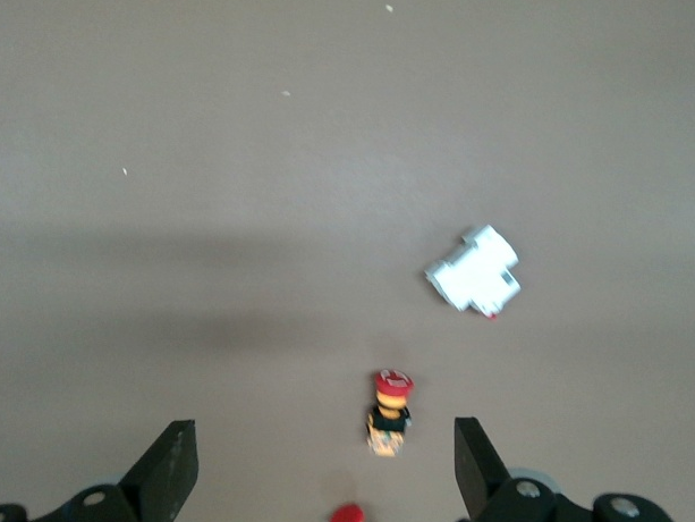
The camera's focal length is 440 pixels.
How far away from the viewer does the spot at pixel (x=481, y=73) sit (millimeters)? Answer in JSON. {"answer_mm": 429}
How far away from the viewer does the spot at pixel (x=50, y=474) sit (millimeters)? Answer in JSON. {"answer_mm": 431}
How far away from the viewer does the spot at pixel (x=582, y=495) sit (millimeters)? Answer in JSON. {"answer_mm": 490}
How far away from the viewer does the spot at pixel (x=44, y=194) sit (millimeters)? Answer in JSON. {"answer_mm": 403}
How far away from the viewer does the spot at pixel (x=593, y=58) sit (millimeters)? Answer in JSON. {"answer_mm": 438}
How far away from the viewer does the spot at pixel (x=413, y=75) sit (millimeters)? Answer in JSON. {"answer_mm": 423}
